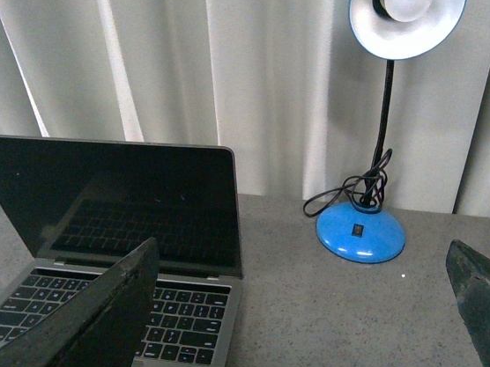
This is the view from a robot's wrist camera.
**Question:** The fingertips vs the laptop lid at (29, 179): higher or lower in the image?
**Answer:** Lower.

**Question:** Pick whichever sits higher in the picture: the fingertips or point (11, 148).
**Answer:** Point (11, 148).

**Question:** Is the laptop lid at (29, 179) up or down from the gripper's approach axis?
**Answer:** Down.

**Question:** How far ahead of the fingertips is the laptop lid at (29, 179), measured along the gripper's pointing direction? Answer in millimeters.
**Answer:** Approximately 270 mm.

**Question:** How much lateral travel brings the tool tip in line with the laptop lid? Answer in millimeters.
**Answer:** 288 mm left.

